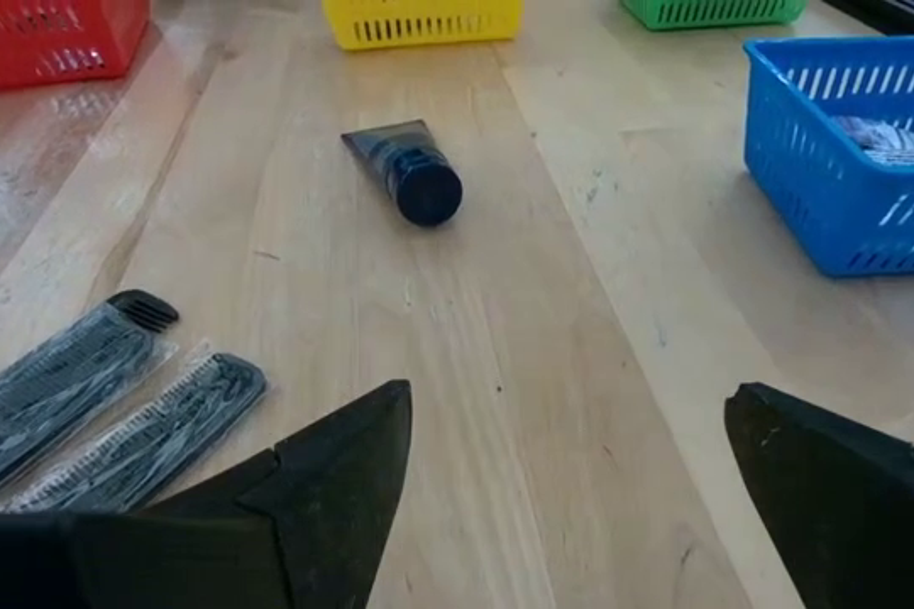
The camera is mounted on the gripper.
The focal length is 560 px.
If sunlight bounced off a mirror at the dark tube and landed on the comb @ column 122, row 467, which way in the frame would the reflected light travel, right or left?
Answer: left
If only the left half of the picture were blacked out, would the comb be mostly blacked out too?
Answer: yes
Assuming the comb and the dark tube were identical in real size, which would cover more pixels, the dark tube or the comb?
Answer: the comb
If the dark tube and the comb were towed in a line straight toward the camera, would the comb be in front?
Answer: yes
